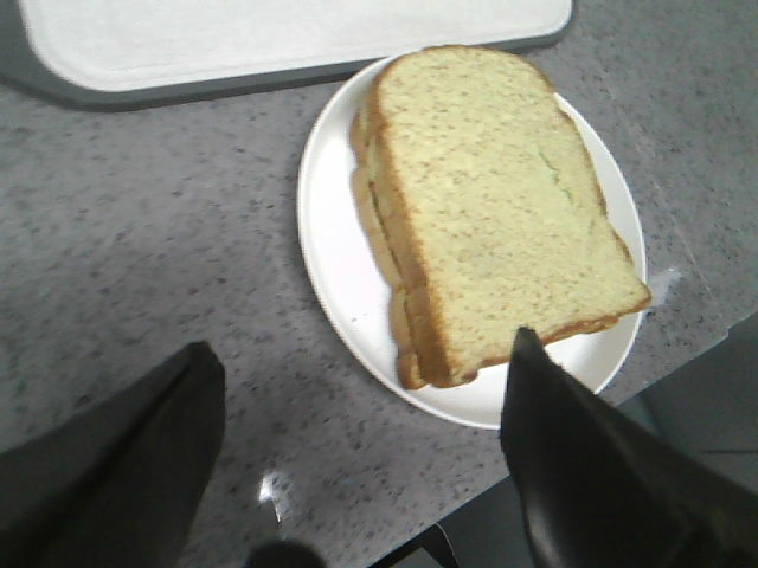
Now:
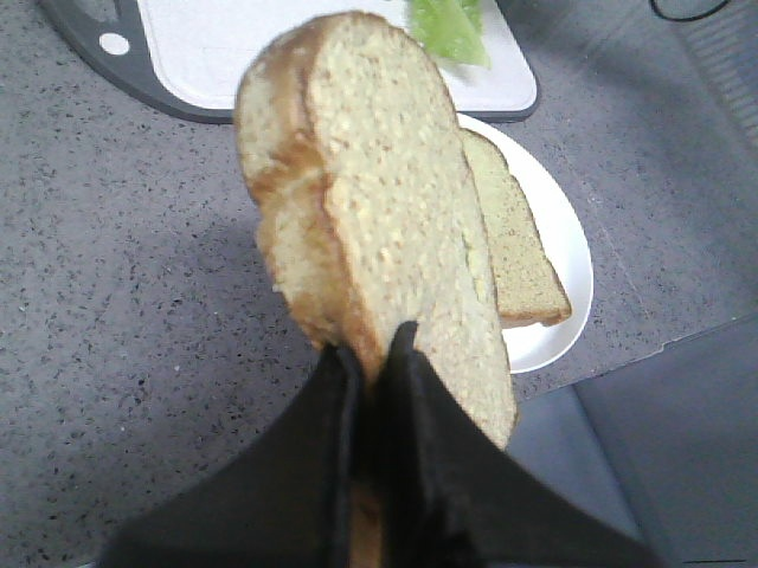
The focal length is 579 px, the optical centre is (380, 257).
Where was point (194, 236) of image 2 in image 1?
[116, 285]
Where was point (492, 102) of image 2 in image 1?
[515, 26]
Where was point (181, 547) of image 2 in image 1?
on the gripper
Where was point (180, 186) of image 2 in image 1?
[90, 213]
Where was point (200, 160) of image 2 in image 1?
[116, 168]
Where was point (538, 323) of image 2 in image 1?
[579, 334]
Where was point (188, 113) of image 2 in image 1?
[87, 101]
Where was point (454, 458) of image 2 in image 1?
on the gripper
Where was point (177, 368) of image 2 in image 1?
hidden
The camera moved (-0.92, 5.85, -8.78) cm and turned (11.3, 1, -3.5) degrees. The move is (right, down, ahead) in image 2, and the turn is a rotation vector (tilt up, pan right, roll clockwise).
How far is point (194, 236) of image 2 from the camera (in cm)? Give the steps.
In image 1: (116, 285)
Lens distortion: small
Corrected for the turn = (116, 285) rotated by (-11.3, -1, 3.5) degrees = (92, 385)
Disparity in y = 385 - 236 = 149 px
Pixels from centre = 385 - 257 = 128 px
Depth = (focal length * move down - pixels from centre * move ahead) / disparity = (579 * 5.85 - 128 * (-8.78)) / 149 = (3387.15 - (-1123.84)) / 149 = 4510.99 / 149 = 30.3 cm
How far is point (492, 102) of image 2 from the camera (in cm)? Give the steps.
In image 1: (515, 26)
Lens distortion: small
Corrected for the turn = (515, 26) rotated by (-11.3, -1, 3.5) degrees = (507, 158)
Disparity in y = 158 - 102 = 56 px
Pixels from centre = 158 - 257 = -99 px
Depth = (focal length * move down - pixels from centre * move ahead) / disparity = (579 * 5.85 - (-99) * (-8.78)) / 56 = (3387.15 - 869.22) / 56 = 2517.93 / 56 = 45.0 cm
